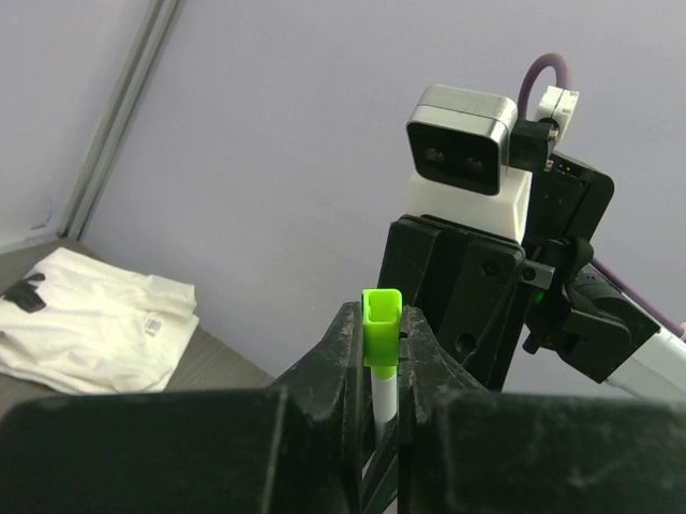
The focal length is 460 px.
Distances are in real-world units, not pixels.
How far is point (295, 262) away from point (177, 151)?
259 millimetres

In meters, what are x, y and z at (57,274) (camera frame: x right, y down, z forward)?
(-0.394, 0.025, 0.679)

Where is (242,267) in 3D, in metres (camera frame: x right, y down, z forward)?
(-0.164, 0.017, 0.789)

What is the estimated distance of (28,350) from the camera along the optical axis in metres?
0.561

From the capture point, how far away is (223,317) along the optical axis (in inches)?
31.94

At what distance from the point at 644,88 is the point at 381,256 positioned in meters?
0.431

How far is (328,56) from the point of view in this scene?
26.33 inches

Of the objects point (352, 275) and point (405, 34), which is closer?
point (405, 34)

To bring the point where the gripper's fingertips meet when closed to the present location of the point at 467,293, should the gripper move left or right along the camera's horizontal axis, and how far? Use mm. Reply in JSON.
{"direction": "right", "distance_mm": 41}

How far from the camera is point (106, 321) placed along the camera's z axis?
65.8 centimetres

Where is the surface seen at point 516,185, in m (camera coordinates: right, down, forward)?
(0.077, -0.032, 0.198)

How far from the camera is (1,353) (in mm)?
552

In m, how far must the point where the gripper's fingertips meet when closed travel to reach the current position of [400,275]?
0.057

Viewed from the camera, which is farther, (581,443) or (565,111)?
(565,111)

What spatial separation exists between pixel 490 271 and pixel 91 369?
557 mm

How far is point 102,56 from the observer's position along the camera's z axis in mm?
677

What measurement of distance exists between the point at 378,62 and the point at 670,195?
446 millimetres

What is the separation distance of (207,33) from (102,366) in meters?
0.490

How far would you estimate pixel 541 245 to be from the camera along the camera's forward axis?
26.9 centimetres

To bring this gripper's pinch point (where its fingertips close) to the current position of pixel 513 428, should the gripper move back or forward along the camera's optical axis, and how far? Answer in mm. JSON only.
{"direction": "back", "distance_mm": 118}

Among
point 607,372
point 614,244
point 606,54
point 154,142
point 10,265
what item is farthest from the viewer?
point 154,142

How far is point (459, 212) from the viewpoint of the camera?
213mm

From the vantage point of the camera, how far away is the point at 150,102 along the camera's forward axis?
0.757m

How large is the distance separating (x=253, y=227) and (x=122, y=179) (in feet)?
0.786

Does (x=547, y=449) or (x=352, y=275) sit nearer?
(x=547, y=449)

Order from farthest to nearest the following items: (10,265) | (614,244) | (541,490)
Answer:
(10,265)
(614,244)
(541,490)

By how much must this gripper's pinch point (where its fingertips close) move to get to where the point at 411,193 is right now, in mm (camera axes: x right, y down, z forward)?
(21, -50, 74)
